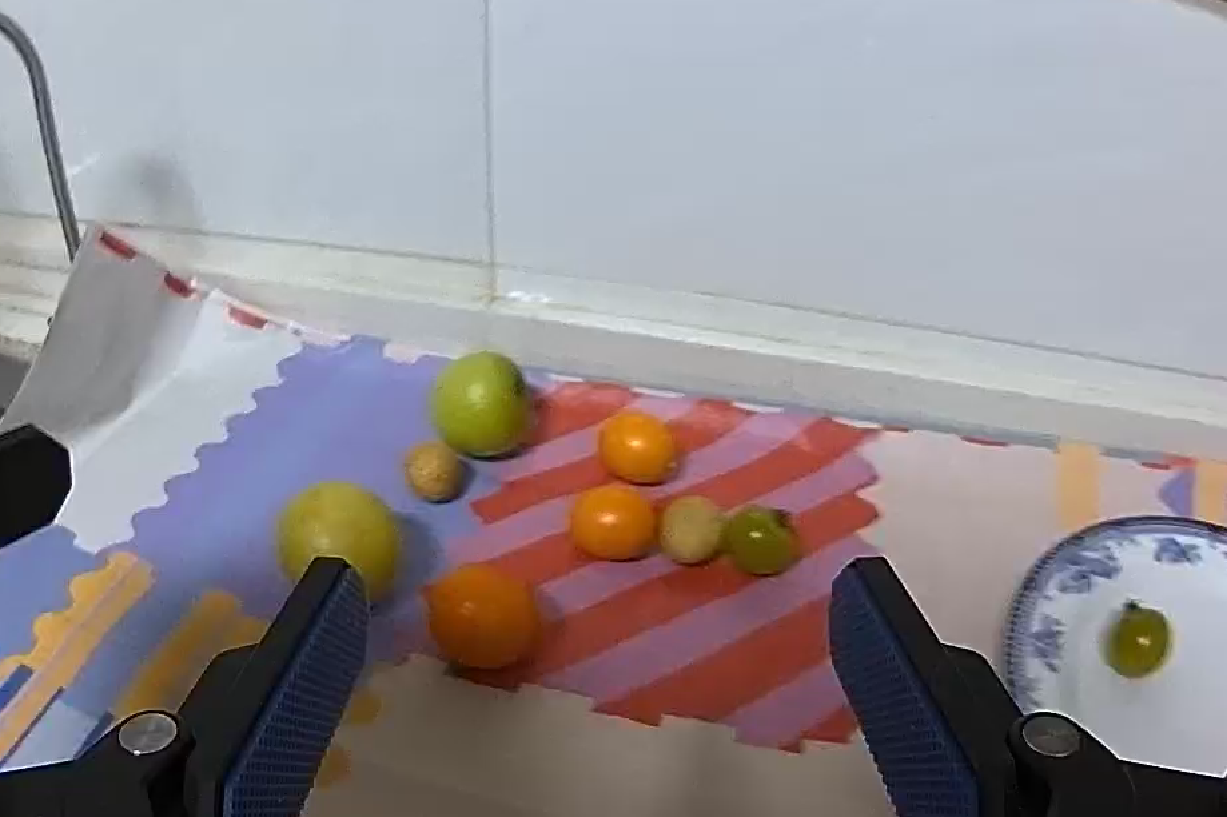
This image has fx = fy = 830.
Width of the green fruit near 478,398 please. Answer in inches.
1.8 in.
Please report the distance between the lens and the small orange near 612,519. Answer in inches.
12.6 in.
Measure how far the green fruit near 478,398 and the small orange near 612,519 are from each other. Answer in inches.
3.4 in.
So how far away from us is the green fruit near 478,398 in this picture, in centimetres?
36.5 cm.
